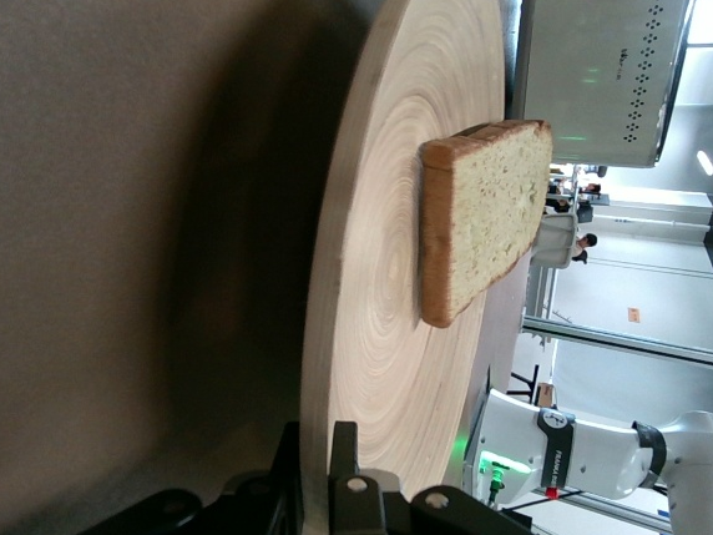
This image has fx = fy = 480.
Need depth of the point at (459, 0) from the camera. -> 9 in
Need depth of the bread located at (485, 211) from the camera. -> 11 in
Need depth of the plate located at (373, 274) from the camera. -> 9 in
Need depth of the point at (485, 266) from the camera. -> 12 in
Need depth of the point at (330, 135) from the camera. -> 8 in
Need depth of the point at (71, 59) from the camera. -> 4 in
